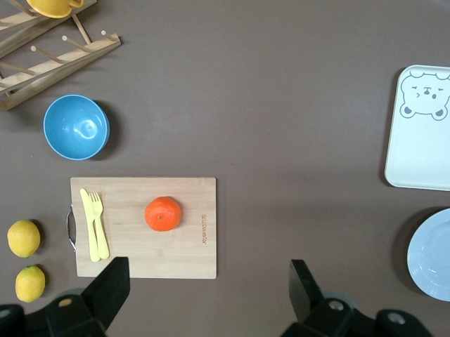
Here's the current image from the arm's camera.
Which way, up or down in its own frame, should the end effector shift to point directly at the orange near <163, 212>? down
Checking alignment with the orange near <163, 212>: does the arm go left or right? left
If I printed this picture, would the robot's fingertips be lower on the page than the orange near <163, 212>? yes
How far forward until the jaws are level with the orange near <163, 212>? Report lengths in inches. 15.7
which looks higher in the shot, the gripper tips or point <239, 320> the gripper tips
